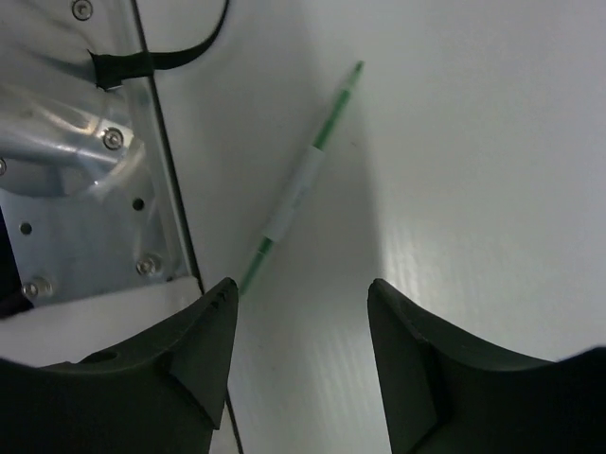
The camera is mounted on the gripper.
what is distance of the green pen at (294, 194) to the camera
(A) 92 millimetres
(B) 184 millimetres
B
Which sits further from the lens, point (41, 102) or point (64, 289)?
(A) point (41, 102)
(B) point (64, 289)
B
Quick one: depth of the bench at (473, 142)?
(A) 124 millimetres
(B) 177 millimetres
B
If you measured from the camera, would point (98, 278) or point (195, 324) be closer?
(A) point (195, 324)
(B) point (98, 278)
A
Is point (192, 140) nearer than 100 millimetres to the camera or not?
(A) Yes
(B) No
B
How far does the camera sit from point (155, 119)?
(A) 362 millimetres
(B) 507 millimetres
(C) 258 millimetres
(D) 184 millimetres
D
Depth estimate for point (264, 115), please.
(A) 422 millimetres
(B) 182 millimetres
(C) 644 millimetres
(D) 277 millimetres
B
